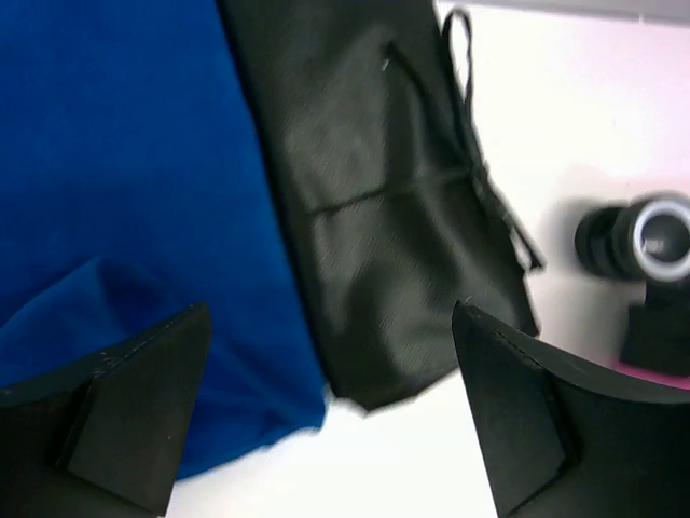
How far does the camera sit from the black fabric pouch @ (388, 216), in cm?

22.3 cm, roughly.

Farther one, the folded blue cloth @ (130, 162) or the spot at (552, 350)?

The folded blue cloth @ (130, 162) is further.

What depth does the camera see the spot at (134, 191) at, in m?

Somewhere near 0.199 m.

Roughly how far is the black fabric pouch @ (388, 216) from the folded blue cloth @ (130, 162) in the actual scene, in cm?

Looks like 12.9 cm.

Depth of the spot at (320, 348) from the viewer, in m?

0.225 m or so.

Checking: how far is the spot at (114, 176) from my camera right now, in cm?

About 19.8 cm.

